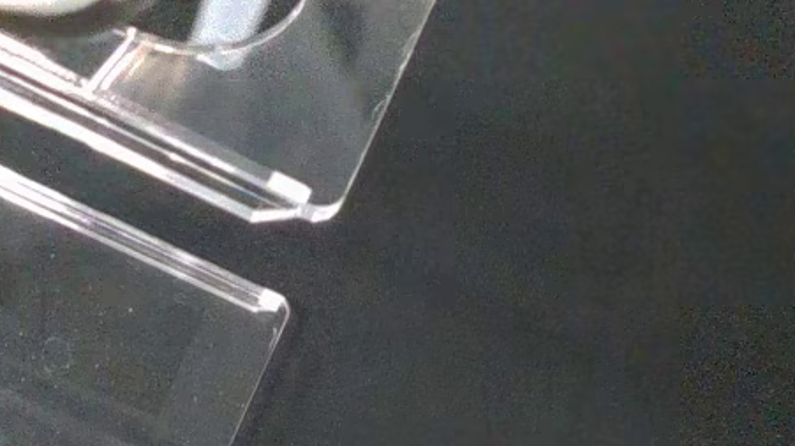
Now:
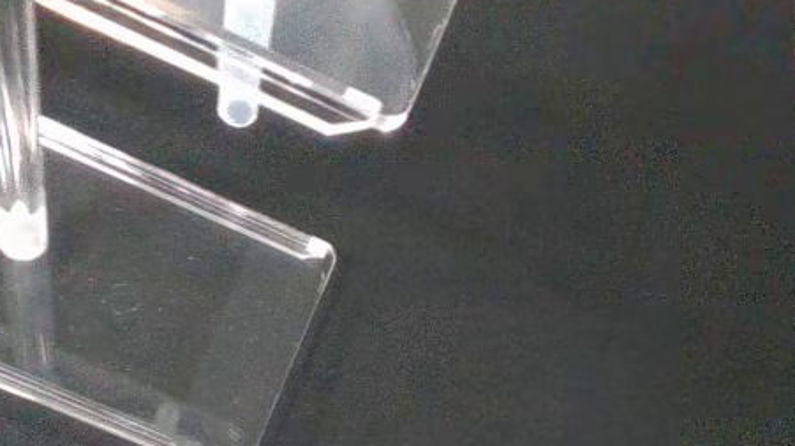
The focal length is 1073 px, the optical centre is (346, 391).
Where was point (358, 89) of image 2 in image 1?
[286, 173]
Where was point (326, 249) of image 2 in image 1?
[280, 302]
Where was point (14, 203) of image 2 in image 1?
out of view
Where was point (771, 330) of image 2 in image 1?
[751, 392]
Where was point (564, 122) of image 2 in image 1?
[538, 167]
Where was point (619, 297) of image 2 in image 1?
[592, 355]
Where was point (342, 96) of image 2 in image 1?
[267, 182]
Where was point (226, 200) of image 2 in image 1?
[174, 247]
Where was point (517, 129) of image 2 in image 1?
[487, 174]
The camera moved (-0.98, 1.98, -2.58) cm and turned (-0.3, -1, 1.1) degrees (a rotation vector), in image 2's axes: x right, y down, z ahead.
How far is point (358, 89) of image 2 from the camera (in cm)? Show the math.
Match in image 1: (286, 173)
Lens distortion: small
With the camera's turn undone = (286, 173) rotated by (0.3, 1, -1.1) degrees = (300, 168)
Parallax in y = 168 - 89 = 79 px
Pixels from centre = 168 - 391 = -223 px
Depth = (focal length * move down - pixels from centre * move ahead) / parallax = (1073 * 1.98 - (-223) * (-2.58)) / 79 = (2124.54 - 575.34) / 79 = 1549.2 / 79 = 19.6 cm
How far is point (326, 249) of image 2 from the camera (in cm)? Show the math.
Match in image 1: (280, 302)
Lens distortion: small
With the camera's turn undone = (280, 302) rotated by (0.3, 1, -1.1) degrees = (297, 298)
Parallax in y = 298 - 249 = 49 px
Pixels from centre = 298 - 391 = -93 px
Depth = (focal length * move down - pixels from centre * move ahead) / parallax = (1073 * 1.98 - (-93) * (-2.58)) / 49 = (2124.54 - 239.94) / 49 = 1884.6 / 49 = 38.5 cm
